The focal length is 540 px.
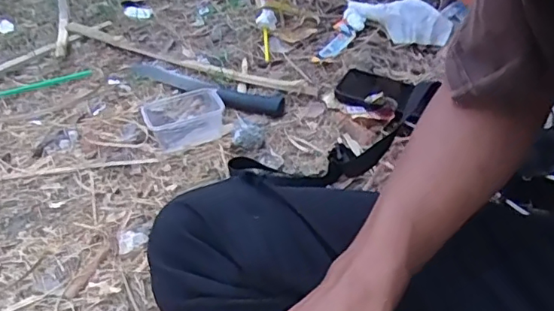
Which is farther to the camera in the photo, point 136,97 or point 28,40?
point 28,40

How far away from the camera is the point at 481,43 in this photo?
1.195 feet

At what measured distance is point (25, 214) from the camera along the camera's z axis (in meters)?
0.637

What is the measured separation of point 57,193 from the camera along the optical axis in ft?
2.184

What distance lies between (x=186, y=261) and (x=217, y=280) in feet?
0.099

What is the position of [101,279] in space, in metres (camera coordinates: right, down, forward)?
(-0.179, 0.128, 0.544)

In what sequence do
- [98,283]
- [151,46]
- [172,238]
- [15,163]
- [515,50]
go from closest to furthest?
[515,50], [172,238], [98,283], [15,163], [151,46]

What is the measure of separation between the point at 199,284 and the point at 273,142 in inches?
13.23

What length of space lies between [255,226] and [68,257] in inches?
10.11

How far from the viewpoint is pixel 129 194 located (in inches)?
25.63

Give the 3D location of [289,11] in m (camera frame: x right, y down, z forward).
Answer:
(0.021, -0.258, 0.977)

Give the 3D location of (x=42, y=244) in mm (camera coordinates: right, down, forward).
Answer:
(-261, 100, 587)

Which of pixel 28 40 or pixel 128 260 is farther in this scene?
pixel 28 40

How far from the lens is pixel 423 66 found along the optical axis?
2.909ft

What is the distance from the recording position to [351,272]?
327 millimetres

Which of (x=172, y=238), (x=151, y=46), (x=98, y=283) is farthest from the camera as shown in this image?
(x=151, y=46)

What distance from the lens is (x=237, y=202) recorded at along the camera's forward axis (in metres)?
0.449

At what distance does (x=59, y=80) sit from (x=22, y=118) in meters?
0.104

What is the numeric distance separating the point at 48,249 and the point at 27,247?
1.07 inches

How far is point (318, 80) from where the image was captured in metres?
0.810

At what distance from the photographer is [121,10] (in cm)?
103.8

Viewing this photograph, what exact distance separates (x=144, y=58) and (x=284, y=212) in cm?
56.2

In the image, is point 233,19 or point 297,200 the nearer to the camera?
point 297,200
